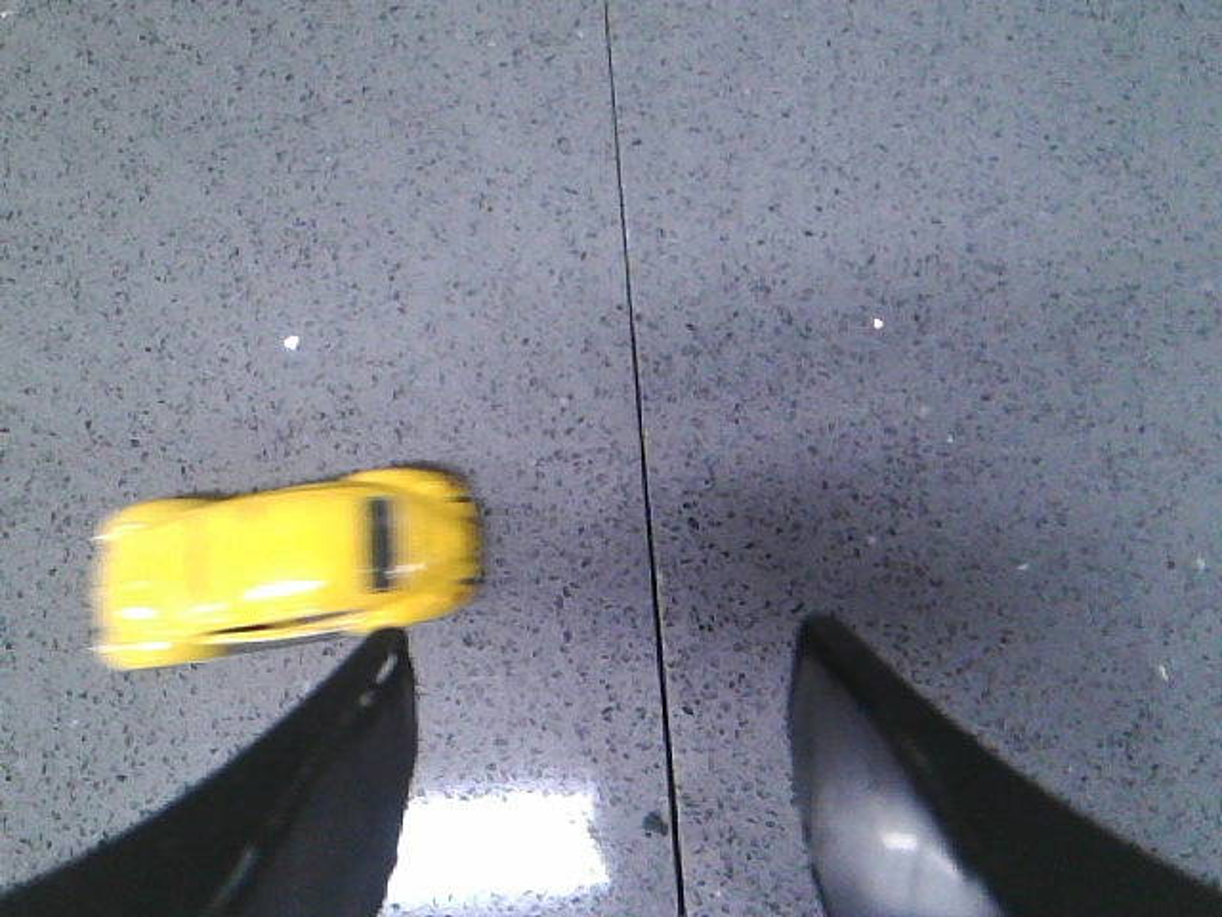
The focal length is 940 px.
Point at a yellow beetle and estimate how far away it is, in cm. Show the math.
Pixel: (363, 553)
Edges: (274, 492), (294, 639)
Apparent size = sqrt((294 - 274)^2 + (639 - 492)^2) = 148 px
True size: about 4.2 cm
Depth = focal length * true size / apparent size = 940 * 4.2 / 148 = 26.7 cm
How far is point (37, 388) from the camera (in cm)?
30.0
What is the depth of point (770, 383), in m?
0.298
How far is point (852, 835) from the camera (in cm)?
9.4
